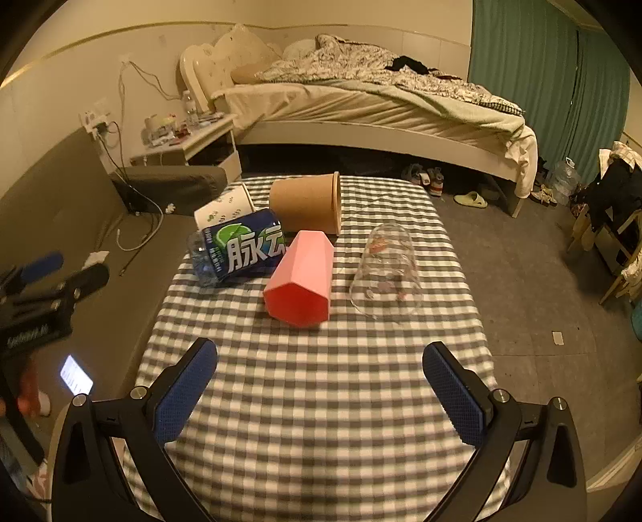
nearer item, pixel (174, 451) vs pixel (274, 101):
pixel (174, 451)
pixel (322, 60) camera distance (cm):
115.0
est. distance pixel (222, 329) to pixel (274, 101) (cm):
130.3
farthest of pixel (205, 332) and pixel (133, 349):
pixel (133, 349)
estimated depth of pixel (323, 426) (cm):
18.7
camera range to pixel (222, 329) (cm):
24.9
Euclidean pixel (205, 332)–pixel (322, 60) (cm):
166.0
